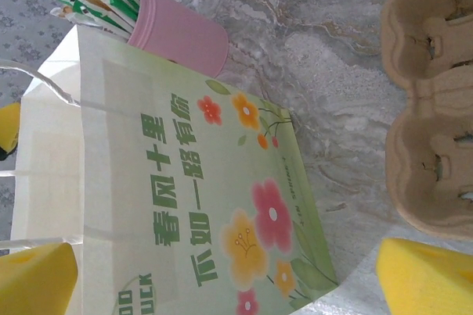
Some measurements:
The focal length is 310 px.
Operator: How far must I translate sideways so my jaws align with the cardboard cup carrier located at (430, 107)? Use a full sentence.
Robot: The left/right displacement of the cardboard cup carrier located at (430, 107) relative to the tool tip is 6.5 inches to the right.
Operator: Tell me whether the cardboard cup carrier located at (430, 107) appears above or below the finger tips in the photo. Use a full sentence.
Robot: The cardboard cup carrier located at (430, 107) appears above the finger tips in the photo.
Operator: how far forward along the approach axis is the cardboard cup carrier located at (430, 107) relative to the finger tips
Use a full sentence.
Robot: The fingertips would come level with the cardboard cup carrier located at (430, 107) after a forward move of 6.3 inches.
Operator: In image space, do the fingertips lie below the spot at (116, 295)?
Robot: No.
